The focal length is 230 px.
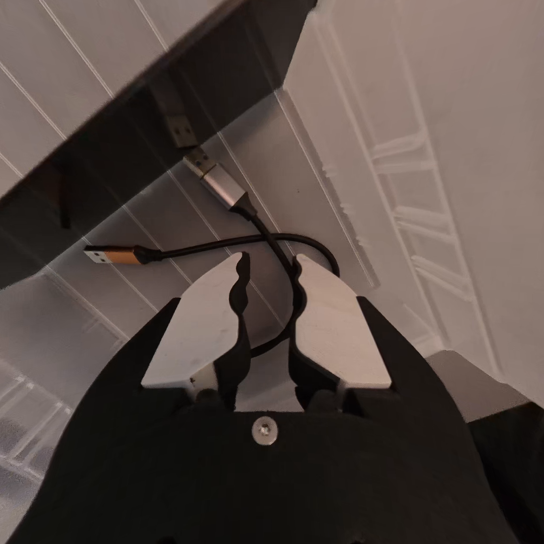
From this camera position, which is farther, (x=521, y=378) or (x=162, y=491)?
(x=521, y=378)

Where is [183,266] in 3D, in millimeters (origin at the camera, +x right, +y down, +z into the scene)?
(-58, -4, 149)

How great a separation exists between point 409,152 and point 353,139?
0.028 metres

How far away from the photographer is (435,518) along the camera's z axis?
3.9 cm

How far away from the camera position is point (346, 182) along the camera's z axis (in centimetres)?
11.5

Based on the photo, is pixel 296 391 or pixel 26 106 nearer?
pixel 26 106

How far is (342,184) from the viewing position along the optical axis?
119mm

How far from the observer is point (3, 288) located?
13.0cm

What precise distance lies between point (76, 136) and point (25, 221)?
0.045 meters

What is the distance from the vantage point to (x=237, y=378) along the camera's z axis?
7.4cm

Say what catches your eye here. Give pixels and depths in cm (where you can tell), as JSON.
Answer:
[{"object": "black divider", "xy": [147, 103], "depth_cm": 6.8}, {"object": "black USB cable", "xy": [282, 259]}, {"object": "clear plastic bin", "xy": [382, 147]}]

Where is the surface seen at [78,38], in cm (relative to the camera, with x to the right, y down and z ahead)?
(-8.8, -10.6, 10.4)

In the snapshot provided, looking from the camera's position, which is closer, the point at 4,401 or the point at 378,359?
the point at 378,359

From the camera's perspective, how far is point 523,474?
284 mm

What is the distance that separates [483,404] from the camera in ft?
0.683

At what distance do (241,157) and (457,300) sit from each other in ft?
0.399

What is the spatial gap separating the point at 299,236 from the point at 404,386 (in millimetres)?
95

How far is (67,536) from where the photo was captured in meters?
0.037
